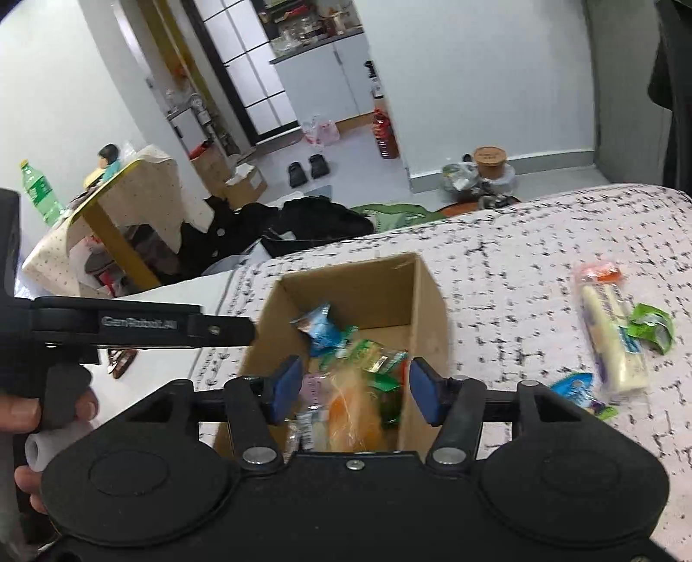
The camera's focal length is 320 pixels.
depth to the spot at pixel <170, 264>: 135 centimetres
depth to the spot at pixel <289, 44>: 193 centimetres
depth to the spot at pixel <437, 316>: 27 centimetres
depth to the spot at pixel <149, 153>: 69 centimetres
